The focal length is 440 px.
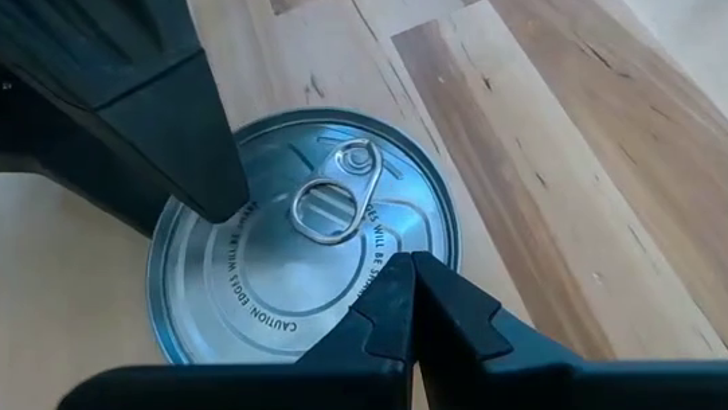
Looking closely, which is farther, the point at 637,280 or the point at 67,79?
the point at 637,280

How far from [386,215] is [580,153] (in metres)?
0.061

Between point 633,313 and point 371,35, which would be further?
point 371,35

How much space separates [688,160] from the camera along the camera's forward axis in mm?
120

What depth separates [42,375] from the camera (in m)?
0.133

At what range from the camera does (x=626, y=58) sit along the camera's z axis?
13.4cm

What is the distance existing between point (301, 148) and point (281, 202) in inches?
0.65

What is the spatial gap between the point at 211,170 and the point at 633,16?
13.9 centimetres

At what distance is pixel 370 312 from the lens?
0.074 meters

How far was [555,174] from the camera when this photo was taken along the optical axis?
0.412 feet

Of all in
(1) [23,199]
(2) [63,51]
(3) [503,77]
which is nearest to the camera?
(2) [63,51]

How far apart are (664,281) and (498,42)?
88 millimetres

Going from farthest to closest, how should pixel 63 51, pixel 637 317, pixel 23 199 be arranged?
pixel 23 199 → pixel 637 317 → pixel 63 51

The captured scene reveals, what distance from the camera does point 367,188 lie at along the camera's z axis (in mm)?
118

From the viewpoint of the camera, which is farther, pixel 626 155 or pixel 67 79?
pixel 626 155

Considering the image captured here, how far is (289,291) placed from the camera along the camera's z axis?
0.112m

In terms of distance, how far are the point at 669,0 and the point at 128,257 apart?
7.66 inches

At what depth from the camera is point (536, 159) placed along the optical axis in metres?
0.128

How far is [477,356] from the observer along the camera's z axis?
6.0cm

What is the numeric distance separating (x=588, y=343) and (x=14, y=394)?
164mm

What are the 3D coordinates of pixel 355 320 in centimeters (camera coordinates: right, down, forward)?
(-0.1, 1.9, 7.1)

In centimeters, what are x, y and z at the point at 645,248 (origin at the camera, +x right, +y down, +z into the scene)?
(7.5, 1.1, 11.4)

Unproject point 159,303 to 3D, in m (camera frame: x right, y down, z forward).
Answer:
(-0.051, 0.025, 0.111)
